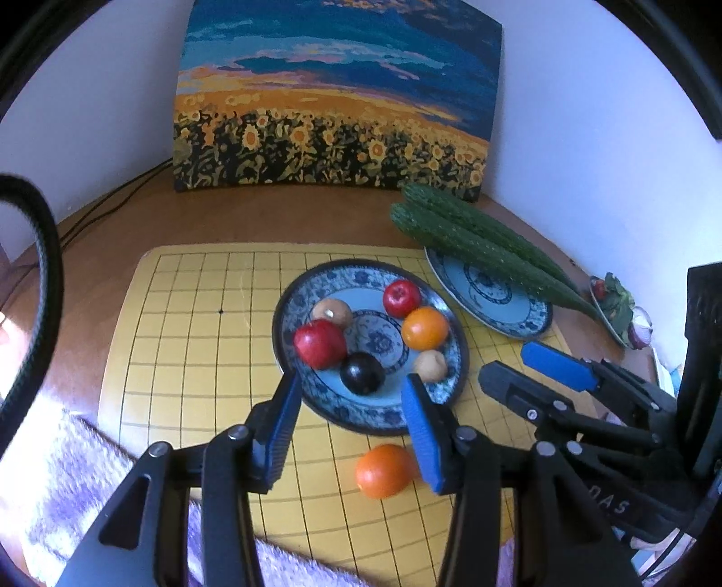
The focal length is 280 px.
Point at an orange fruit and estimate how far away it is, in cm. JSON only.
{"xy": [424, 328], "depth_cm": 18.5}
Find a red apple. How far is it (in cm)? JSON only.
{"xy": [319, 341], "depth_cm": 15.9}
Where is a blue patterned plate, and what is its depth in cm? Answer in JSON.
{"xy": [497, 304], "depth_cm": 26.4}
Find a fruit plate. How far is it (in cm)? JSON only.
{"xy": [359, 282], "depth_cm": 23.5}
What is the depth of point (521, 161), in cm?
40.6
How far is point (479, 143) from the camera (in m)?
0.38
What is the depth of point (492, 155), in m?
0.44
